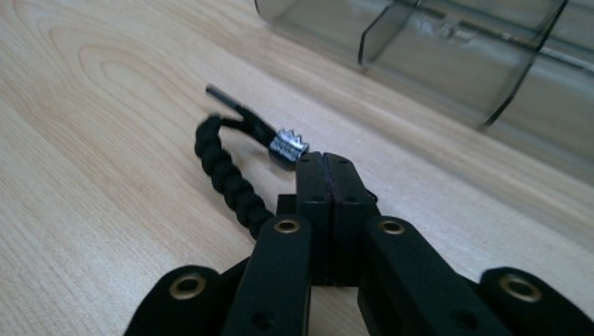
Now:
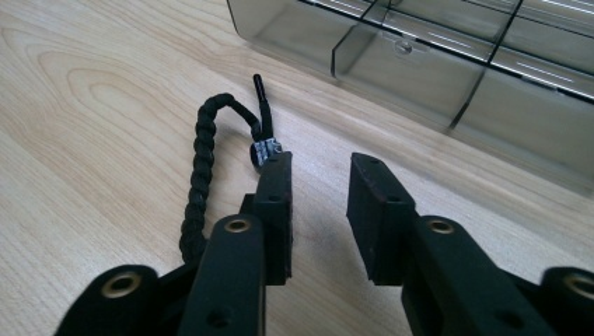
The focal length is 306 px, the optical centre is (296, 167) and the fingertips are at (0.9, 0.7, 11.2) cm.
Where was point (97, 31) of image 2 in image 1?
[111, 7]
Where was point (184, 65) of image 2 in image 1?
[200, 46]
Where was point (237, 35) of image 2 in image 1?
[258, 16]
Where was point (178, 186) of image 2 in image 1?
[189, 173]
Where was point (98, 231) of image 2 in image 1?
[104, 216]
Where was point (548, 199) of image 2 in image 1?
[591, 207]
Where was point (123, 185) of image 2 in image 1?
[132, 169]
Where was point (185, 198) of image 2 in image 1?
[196, 186]
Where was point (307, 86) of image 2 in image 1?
[330, 73]
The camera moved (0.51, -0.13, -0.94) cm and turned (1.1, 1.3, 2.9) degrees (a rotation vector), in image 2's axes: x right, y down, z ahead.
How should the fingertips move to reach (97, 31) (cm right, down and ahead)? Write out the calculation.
Same point in image 1: (111, 7)
Lens distortion: small
Without the rotation = (111, 7) rotated by (-1.1, -1.3, -2.9) degrees = (95, 22)
Parallax in y = 22 − 31 = -9 px, too small to triangulate
Depth by eye ≈ 19.4 cm
Right of the camera ≈ -12.8 cm
Down from the camera ≈ -8.8 cm
Offset = (right, down, depth) − fingertips = (-12.8, -8.8, 19.4) − (0.9, 0.7, 11.2) = (-13.7, -9.5, 8.2) cm
Between the fingers? no
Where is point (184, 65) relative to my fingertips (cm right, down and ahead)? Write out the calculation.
Same point in image 1: (200, 46)
Lens distortion: small
Without the rotation = (200, 46) rotated by (-1.1, -1.3, -2.9) degrees = (187, 57)
Parallax in y = 57 − 65 = -8 px, too small to triangulate
Depth by eye ≈ 17.3 cm
Right of the camera = (x − centre x) × depth ÷ focal length = (184 − 296) × 17.3 ÷ 306 = -6.3 cm
Down from the camera = (y − centre y) × depth ÷ focal length = (65 − 167) × 17.3 ÷ 306 = -5.8 cm
Offset = (right, down, depth) − fingertips = (-6.3, -5.8, 17.3) − (0.9, 0.7, 11.2) = (-7.2, -6.5, 6.1) cm
Between the fingers? no
